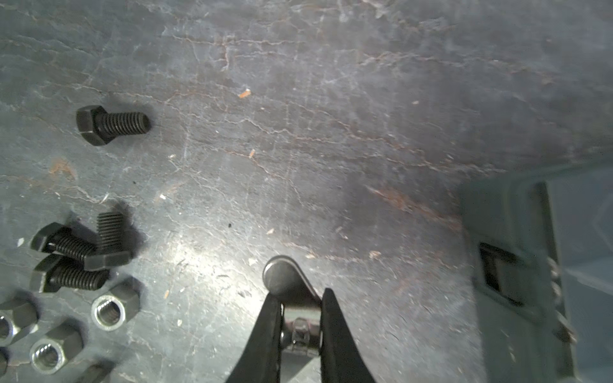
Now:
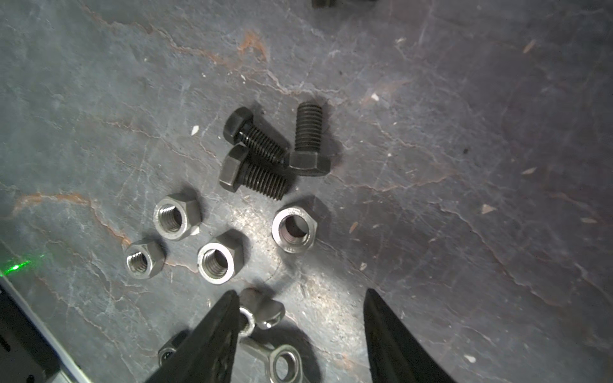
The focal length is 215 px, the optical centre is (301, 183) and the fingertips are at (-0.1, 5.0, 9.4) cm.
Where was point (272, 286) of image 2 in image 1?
[111, 358]
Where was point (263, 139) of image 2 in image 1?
[73, 245]
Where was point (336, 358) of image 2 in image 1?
out of view
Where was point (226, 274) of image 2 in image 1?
[58, 364]
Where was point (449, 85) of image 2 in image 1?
[209, 183]
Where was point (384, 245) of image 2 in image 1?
[191, 302]
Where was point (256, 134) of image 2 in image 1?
[66, 242]
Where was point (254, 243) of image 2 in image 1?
[90, 326]
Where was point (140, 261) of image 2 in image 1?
out of view
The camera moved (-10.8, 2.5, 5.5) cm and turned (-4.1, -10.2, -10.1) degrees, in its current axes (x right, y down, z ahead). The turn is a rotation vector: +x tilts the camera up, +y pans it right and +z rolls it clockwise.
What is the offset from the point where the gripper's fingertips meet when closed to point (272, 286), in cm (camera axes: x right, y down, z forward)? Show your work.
Same point in image 1: (111, 358)
Lens distortion: small
Without the rotation = (111, 358) rotated by (4.1, 10.2, 10.1) degrees = (156, 288)
Disparity in x = 156 - 272 = -116 px
Pixels from centre = 156 - 301 = -145 px
Depth = (focal length * move right - pixels from centre * move ahead) / disparity = (215 * (-10.8) - (-145) * 5.5) / (-116) = (-2322 - (-797.5)) / (-116) = -1524.5 / (-116) = 13.1 cm
Right of the camera ≈ -1.8 cm
Down from the camera ≈ 5.8 cm
From the fingertips = (right, down, depth) - fingertips = (-1.8, 5.8, 13.1) - (-0.1, 5.0, 9.4) = (-1.7, 0.8, 3.7) cm
Between the fingers? no
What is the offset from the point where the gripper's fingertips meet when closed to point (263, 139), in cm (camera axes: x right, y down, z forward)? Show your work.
Same point in image 1: (73, 245)
Lens distortion: small
Without the rotation = (73, 245) rotated by (4.1, 10.2, 10.1) degrees = (139, 190)
Disparity in x = 139 - 263 = -124 px
Pixels from centre = 139 - 301 = -162 px
Depth = (focal length * move right - pixels from centre * move ahead) / disparity = (215 * (-10.8) - (-162) * 5.5) / (-124) = (-2322 - (-891)) / (-124) = -1431 / (-124) = 11.5 cm
Right of the camera ≈ -2.0 cm
Down from the camera ≈ -2.2 cm
From the fingertips = (right, down, depth) - fingertips = (-2.0, -2.2, 11.5) - (-0.1, 5.0, 9.4) = (-1.9, -7.2, 2.1) cm
Between the fingers? no
